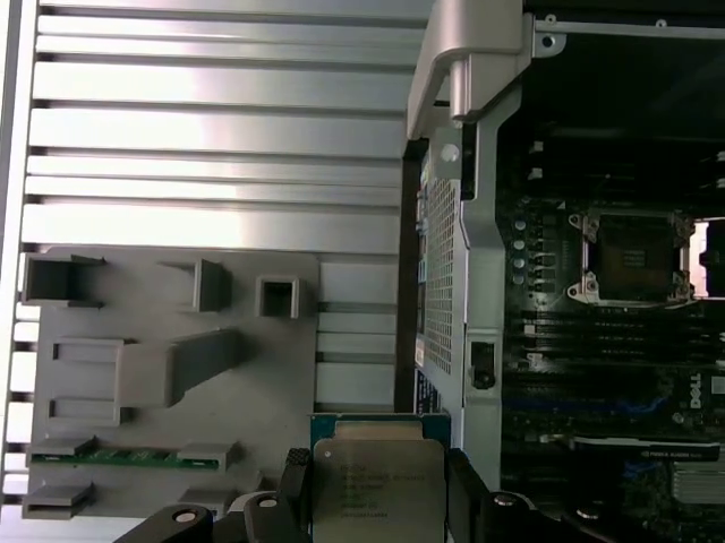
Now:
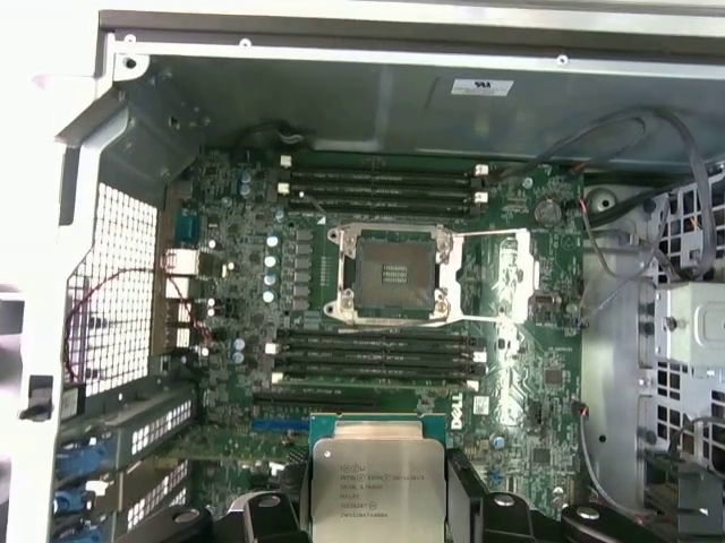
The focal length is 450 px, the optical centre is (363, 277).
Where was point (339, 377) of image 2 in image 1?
[583, 357]
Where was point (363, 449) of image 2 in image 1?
moved
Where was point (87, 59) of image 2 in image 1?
[511, 37]
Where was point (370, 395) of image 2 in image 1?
[612, 375]
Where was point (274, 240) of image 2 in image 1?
[522, 224]
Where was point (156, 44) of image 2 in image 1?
[574, 23]
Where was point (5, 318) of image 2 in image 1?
[264, 299]
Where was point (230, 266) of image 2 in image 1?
hidden
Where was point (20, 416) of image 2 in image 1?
[469, 383]
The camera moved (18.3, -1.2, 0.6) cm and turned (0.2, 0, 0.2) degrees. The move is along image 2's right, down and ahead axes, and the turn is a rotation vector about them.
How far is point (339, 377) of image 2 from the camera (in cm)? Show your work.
Match in image 1: (583, 357)
Lens distortion: small
Without the rotation = (583, 357) rotated by (-0.2, 0, -0.2) degrees = (583, 358)
Shift in x = 583 - 339 = 244 px
Pixels from centre = 583 - 363 = 220 px
Depth = (focal length · move right - pixels from centre · move ahead) / shift = (450 · 18.3 - 220 · 0.6) / 244 = (8235 - 132) / 244 = 8103 / 244 = 33.2 cm
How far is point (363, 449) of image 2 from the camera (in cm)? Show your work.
Match in image 1: it moved, so can't triangulate
Depth by eye ≈ 13.8 cm
